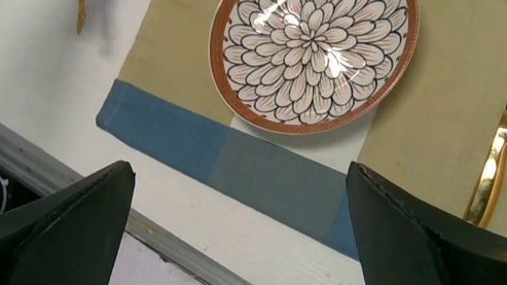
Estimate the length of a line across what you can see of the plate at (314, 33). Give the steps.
Physical size ≈ 20.4 cm
Edge pixels: (211, 32), (417, 32)
Size in pixels = 417 - 211 = 206 px
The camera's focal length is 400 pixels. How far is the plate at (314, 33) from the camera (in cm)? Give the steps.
Distance = focal length * physical size / size in pixels = 400 * 20.4 / 206 = 39.6 cm
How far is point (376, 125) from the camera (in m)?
0.363
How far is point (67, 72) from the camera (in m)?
0.563
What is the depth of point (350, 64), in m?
0.381
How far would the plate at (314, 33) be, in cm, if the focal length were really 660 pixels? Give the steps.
Distance = focal length * physical size / size in pixels = 660 * 20.4 / 206 = 65.4 cm
